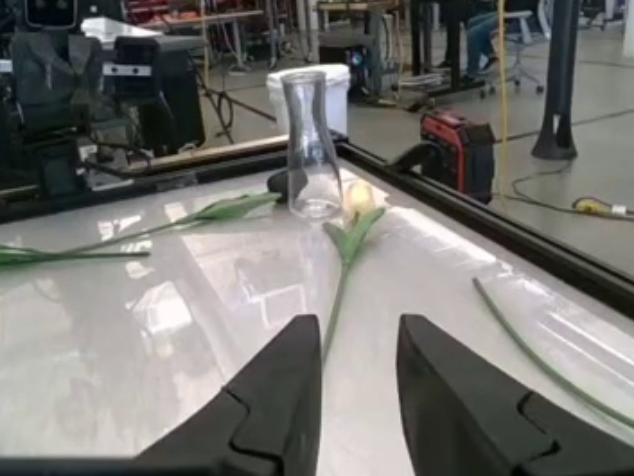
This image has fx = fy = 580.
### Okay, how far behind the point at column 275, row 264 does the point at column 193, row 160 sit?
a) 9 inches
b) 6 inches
a

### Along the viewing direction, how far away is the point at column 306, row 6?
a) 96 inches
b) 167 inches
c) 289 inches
b

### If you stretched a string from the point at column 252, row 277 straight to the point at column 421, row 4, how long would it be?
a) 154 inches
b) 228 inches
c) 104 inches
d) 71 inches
a

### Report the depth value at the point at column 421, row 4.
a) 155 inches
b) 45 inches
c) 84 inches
a

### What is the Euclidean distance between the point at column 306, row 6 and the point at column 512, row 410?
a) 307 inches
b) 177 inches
b

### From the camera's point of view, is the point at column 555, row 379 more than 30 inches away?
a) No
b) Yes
a

